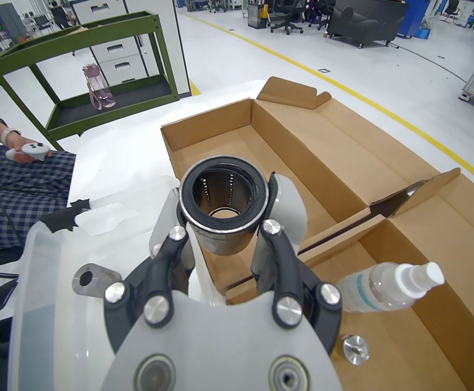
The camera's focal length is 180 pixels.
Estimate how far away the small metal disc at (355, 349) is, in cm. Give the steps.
True size: about 2.6 cm
Endpoints: (353, 335), (358, 365)
Size in pixels = sqrt((358 - 353)^2 + (365 - 335)^2) = 30 px
Distance from the camera = focal length * true size / size in pixels = 180 * 2.6 / 30 = 15.6 cm
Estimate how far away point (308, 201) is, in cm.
30.0
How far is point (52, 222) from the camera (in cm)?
21.6
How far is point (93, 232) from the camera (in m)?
0.258
